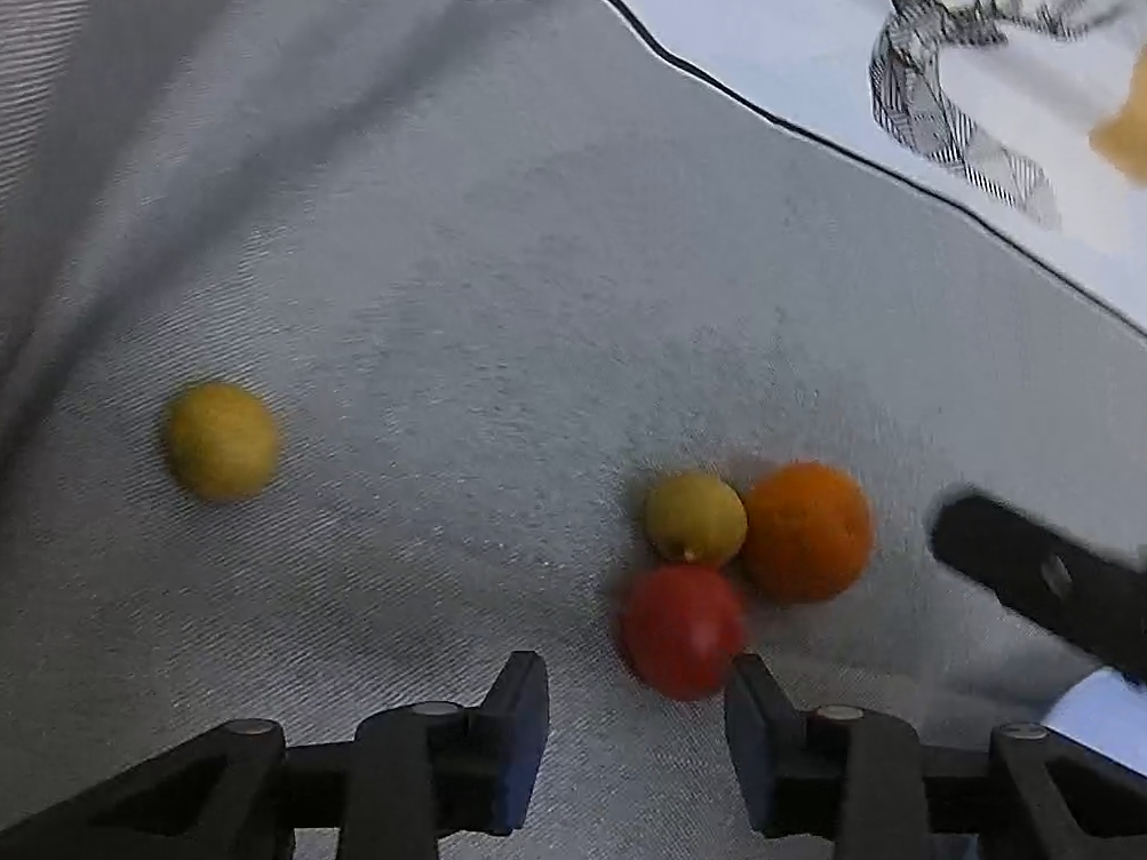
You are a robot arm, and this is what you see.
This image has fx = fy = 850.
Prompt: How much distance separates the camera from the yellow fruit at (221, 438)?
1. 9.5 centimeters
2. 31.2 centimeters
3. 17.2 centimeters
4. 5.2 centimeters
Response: 3

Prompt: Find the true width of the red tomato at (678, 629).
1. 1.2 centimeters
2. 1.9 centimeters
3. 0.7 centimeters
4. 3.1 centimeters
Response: 4

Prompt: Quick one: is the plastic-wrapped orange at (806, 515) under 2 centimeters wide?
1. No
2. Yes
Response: 1

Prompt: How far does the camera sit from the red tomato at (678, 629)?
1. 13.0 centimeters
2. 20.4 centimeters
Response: 2

